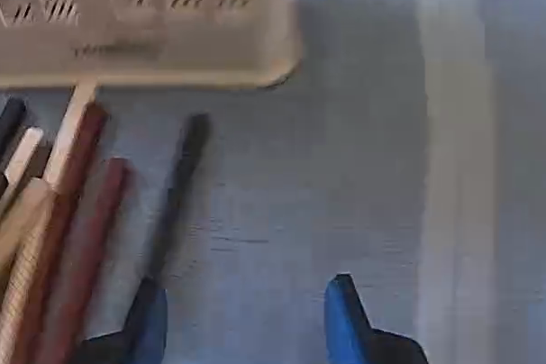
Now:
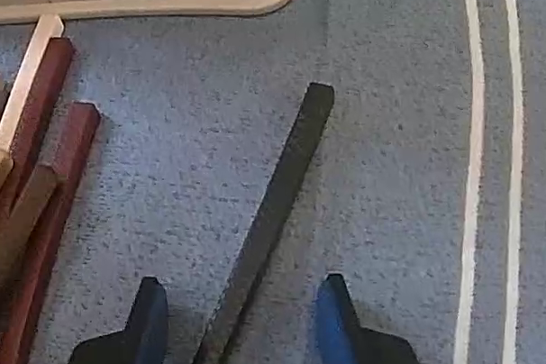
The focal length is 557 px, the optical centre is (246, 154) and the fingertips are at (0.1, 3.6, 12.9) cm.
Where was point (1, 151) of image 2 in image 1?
[42, 199]
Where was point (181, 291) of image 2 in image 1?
[197, 316]
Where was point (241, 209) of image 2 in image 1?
[250, 247]
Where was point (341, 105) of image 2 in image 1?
[335, 160]
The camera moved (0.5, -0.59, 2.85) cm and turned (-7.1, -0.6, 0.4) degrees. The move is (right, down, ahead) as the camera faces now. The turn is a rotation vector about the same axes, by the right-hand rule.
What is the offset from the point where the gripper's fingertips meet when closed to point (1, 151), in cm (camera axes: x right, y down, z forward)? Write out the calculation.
Same point in image 1: (42, 199)
Lens distortion: too large to triangulate
Depth ≈ 13.4 cm
Right of the camera ≈ -6.3 cm
Down from the camera ≈ -0.1 cm
Offset = (right, down, depth) - fingertips = (-6.3, -0.1, 13.4) - (0.1, 3.6, 12.9) = (-6.4, -3.7, 0.5) cm
Between the fingers? no
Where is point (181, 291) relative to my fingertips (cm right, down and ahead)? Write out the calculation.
Same point in image 1: (197, 316)
Lens distortion: small
Without the rotation = (197, 316) rotated by (7.1, 0.6, -0.4) degrees = (205, 244)
Shift in y = 244 - 291 = -47 px
Pixels from centre = 244 - 154 = 90 px
Depth = (focal length × move down - pixels from centre × move ahead) / shift = (557 × (-0.59) - 90 × 2.85) / (-47) = (-328.63 - 256.5) / (-47) = -585.13 / (-47) = 12.4 cm
Right of the camera = (x - centre x) × depth / focal length = (181 - 246) × 12.4 / 557 = -1.4 cm
Down from the camera = (y - centre y) × depth / focal length = (291 - 154) × 12.4 / 557 = 3.0 cm
Offset = (right, down, depth) - fingertips = (-1.4, 3.0, 12.4) - (0.1, 3.6, 12.9) = (-1.5, -0.6, -0.5) cm
Between the fingers? yes
